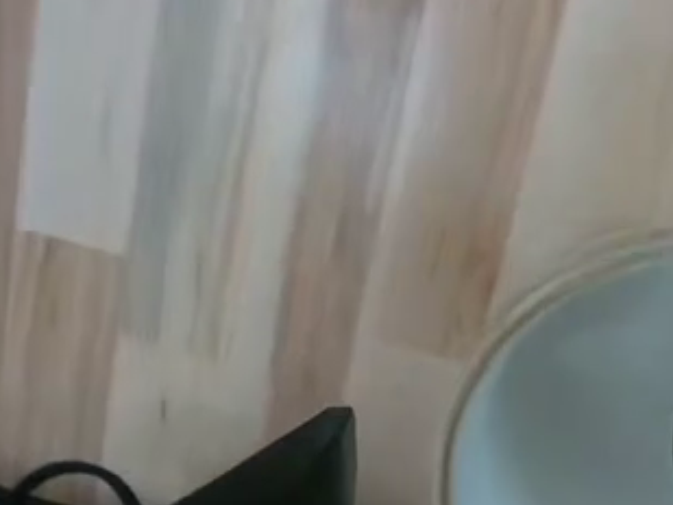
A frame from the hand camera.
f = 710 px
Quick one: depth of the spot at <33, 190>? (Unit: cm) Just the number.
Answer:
27.7
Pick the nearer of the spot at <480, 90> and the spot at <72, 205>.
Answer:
spot at <480, 90>
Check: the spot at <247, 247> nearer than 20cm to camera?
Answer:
No.
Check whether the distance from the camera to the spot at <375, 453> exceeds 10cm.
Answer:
Yes.
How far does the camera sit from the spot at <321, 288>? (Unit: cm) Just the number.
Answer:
25.2
